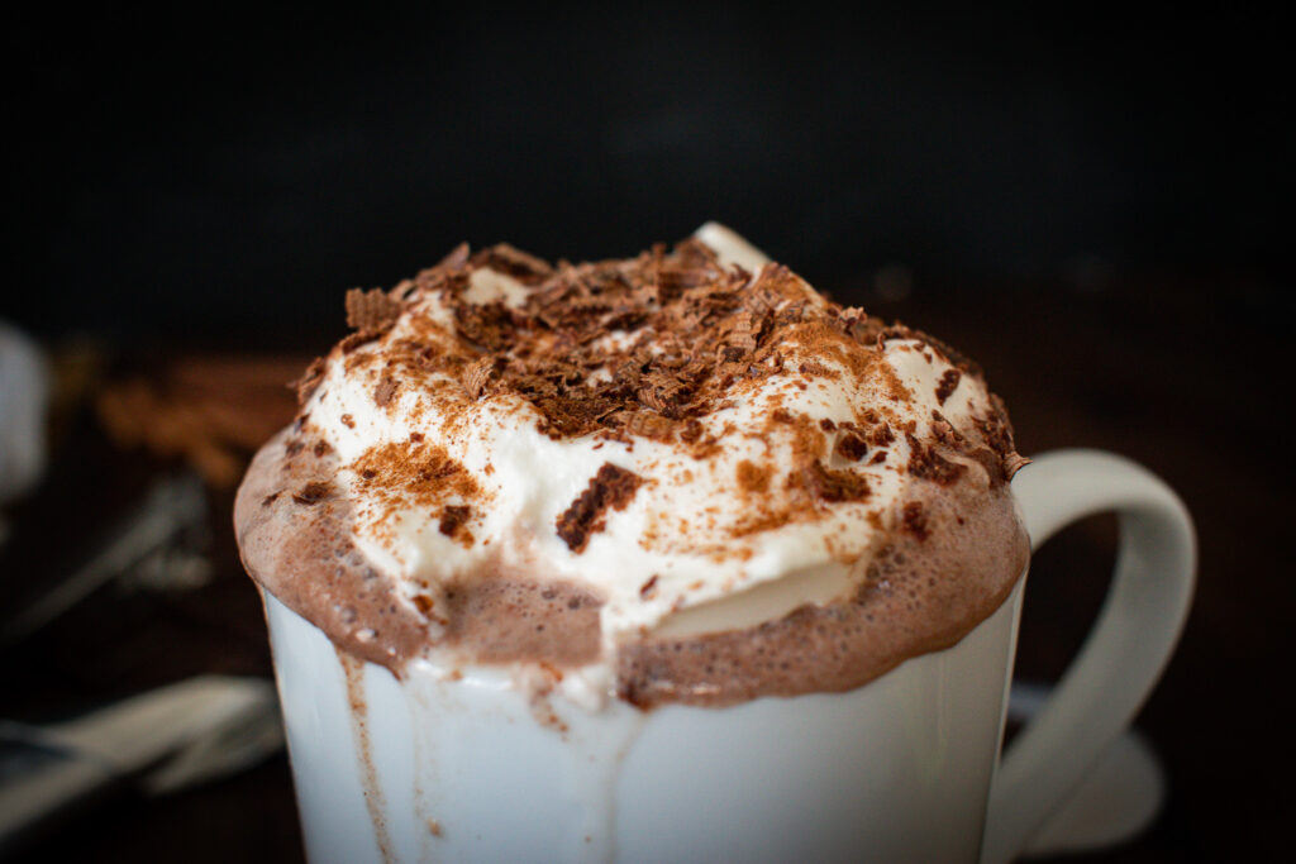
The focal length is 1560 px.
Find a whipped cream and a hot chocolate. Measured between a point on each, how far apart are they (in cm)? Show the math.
Whipped cream: pixel (682, 492), depth ≈ 16.5 cm
Hot chocolate: pixel (637, 478), depth ≈ 16.6 cm
Gap in the image plane ≈ 0.5 cm
Depth gap = 16.6 - 16.5 = 0.1 cm
Distance = √(gap in the image plane² + depth gap²) = √(0.5² + 0.1²) = 0.5 cm
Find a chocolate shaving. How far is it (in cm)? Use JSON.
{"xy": [596, 504], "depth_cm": 16.6}
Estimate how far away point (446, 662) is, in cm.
15.9
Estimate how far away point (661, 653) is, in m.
0.16
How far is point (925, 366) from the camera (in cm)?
18.5
